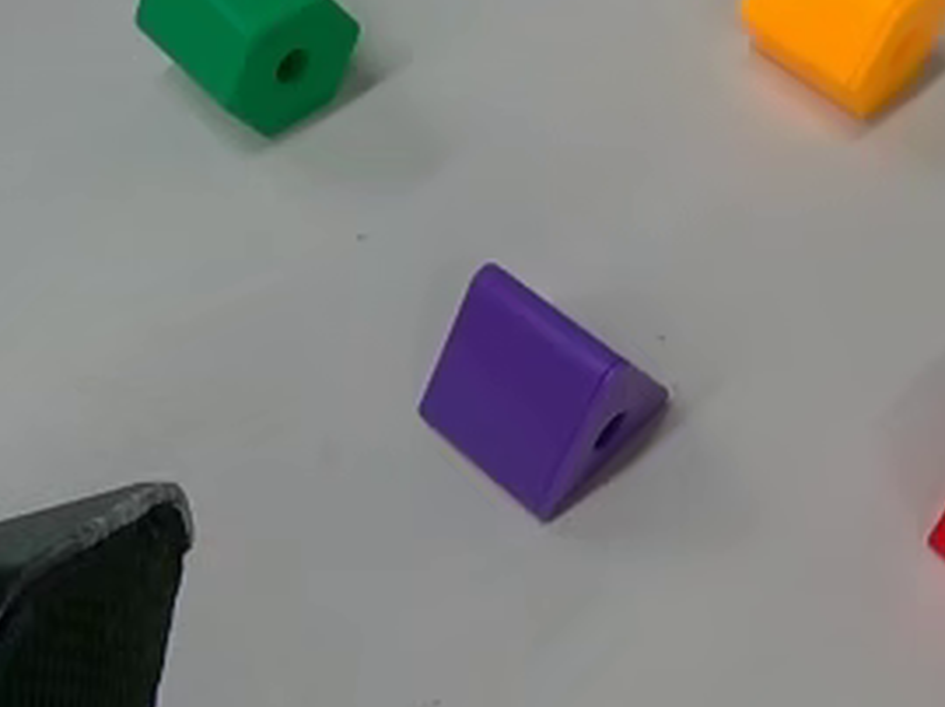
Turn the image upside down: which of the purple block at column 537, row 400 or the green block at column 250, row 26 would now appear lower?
the green block
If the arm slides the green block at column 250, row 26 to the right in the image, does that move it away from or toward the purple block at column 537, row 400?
toward
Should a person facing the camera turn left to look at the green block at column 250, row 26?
no
